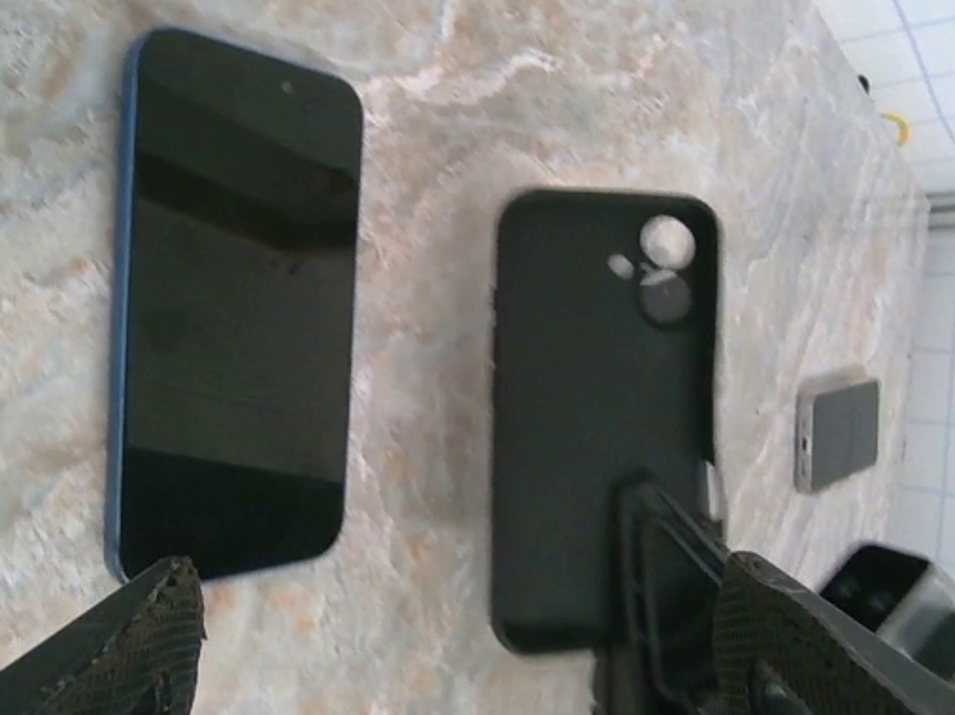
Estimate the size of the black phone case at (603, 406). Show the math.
Actual span ≈ 14.9 cm
Edge pixels: (598, 646), (609, 193)
Apparent span = √((609 - 598)² + (646 - 193)²) = 453 px
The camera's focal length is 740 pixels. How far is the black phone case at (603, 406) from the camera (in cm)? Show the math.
Depth = focal length · actual span / apparent span = 740 · 14.9 / 453 = 24.3 cm
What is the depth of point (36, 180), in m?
0.175
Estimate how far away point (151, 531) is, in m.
0.191
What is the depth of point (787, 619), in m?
0.077
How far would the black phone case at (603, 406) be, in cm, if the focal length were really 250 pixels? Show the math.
Depth = focal length · actual span / apparent span = 250 · 14.9 / 453 = 8.2 cm
